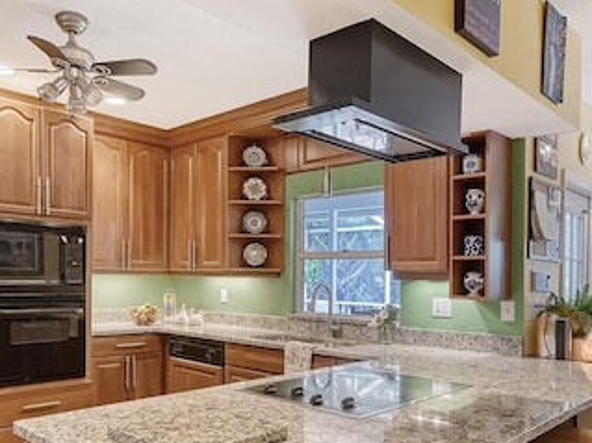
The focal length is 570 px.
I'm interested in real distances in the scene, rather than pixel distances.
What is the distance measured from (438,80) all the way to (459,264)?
1564mm

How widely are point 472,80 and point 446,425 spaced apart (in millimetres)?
1372

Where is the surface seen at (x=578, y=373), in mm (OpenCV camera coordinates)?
(1308, 731, 2897)

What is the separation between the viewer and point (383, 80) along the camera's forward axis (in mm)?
1885

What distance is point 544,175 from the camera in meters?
3.80

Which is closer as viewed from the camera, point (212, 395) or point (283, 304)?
point (212, 395)

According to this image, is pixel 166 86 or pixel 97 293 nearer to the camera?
pixel 166 86

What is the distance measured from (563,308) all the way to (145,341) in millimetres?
2783

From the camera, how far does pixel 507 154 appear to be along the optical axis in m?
3.54

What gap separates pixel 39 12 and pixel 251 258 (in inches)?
95.5

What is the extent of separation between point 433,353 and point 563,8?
1.86 meters

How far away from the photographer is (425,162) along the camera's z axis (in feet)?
11.6

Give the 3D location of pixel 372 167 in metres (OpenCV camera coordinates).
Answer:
(0.50, -0.36, 4.11)

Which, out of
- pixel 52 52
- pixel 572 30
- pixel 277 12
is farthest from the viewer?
pixel 572 30

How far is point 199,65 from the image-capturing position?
3.46 meters

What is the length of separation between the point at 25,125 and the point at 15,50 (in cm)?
60

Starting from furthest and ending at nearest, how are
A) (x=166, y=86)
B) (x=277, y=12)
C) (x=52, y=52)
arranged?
(x=166, y=86) → (x=52, y=52) → (x=277, y=12)

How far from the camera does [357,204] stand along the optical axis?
4.25 meters

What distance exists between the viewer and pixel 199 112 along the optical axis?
4447 millimetres

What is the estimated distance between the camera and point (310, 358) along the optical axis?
354 centimetres

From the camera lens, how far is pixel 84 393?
373cm

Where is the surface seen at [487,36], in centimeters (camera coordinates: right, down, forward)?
(65, -64, 220)

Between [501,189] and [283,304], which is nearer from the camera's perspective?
[501,189]
